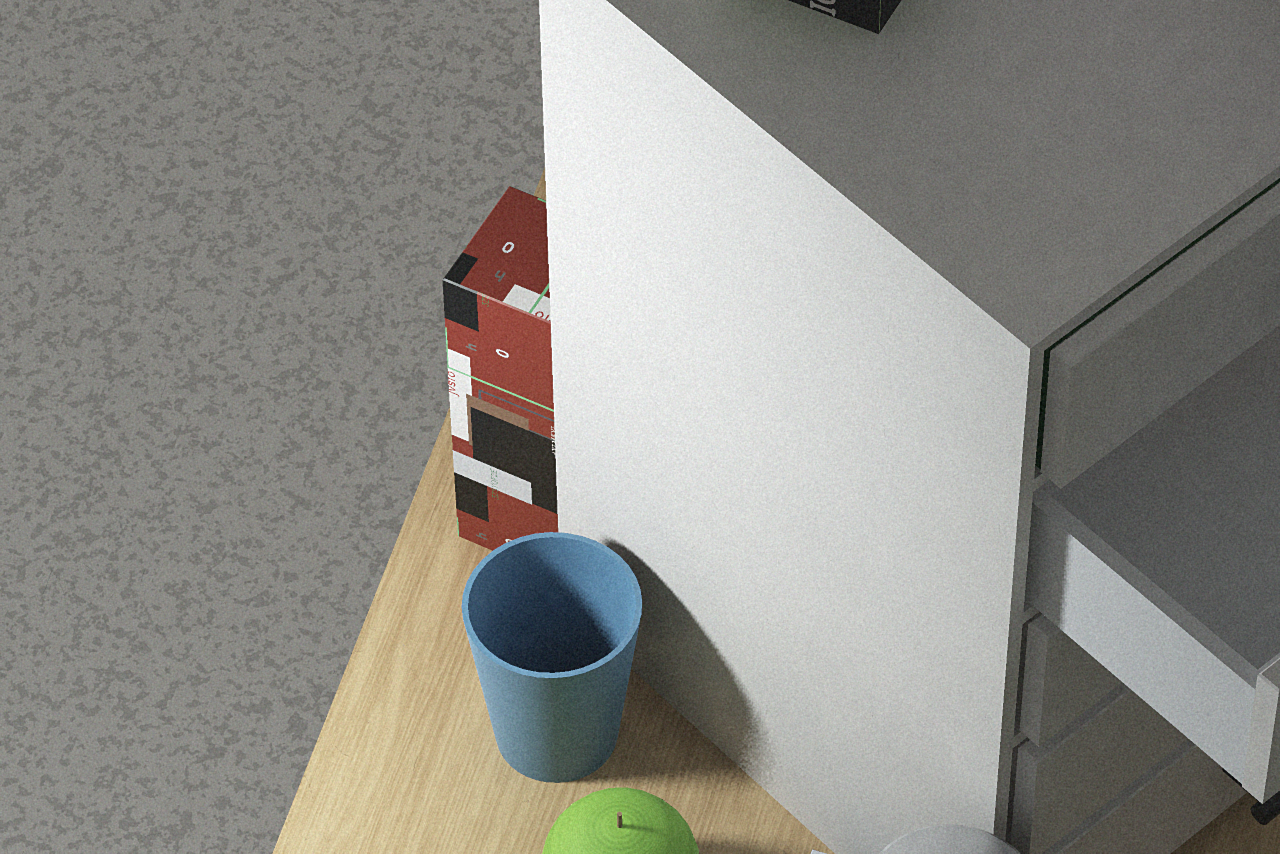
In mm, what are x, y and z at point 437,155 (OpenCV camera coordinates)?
(-151, -202, 3980)

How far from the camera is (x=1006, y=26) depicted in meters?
2.254

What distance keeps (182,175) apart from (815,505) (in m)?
1.662

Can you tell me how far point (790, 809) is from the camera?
2583 mm

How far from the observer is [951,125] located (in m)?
2.220

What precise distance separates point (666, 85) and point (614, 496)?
12.93 inches

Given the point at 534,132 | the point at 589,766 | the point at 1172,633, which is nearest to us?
the point at 1172,633

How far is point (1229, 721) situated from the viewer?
2.221m

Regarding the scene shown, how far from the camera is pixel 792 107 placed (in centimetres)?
222.7

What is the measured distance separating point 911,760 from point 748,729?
5.62 inches

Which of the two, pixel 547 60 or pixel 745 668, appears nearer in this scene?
pixel 547 60

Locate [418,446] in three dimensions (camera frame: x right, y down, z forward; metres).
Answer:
(-0.158, 0.014, 3.811)

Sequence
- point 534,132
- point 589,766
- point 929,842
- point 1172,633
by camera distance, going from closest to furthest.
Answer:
point 1172,633, point 929,842, point 589,766, point 534,132

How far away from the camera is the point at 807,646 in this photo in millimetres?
2465

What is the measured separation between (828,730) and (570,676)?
4.86 inches

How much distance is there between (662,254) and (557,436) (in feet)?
0.714

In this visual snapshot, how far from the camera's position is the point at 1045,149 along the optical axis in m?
2.212

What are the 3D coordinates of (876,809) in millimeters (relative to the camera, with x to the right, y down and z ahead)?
(111, 179, 2505)

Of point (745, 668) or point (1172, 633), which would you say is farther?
point (745, 668)

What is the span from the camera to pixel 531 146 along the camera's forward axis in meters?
3.985

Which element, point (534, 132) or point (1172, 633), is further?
point (534, 132)

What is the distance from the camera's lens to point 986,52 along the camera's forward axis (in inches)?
88.39

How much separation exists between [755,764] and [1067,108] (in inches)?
18.97
